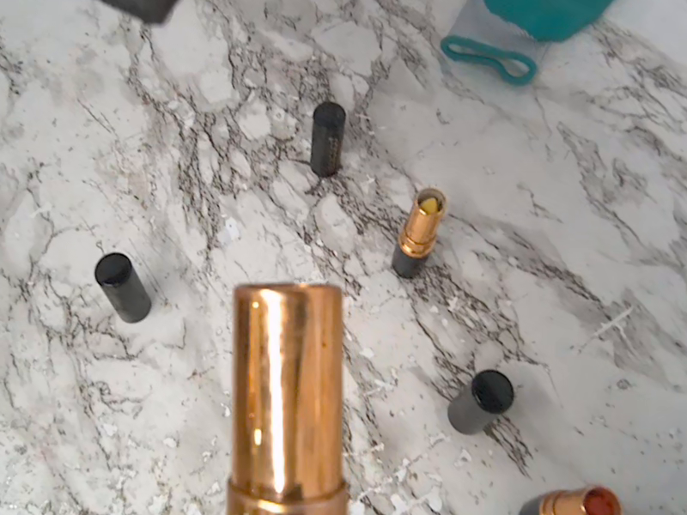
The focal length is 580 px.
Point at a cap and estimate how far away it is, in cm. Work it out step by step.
Location: (123, 287)
Edge pixels: (103, 256), (144, 318)
Size in pixels = sqrt((144 - 103)^2 + (318 - 256)^2) = 74 px
Actual size ≈ 4.2 cm
Depth = focal length * actual size / size in pixels = 580 * 4.2 / 74 = 32.9 cm
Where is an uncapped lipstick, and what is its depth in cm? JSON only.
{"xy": [418, 233], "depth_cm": 29.9}
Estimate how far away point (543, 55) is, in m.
0.414
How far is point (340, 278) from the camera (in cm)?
34.2
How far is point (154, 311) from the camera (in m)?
0.335
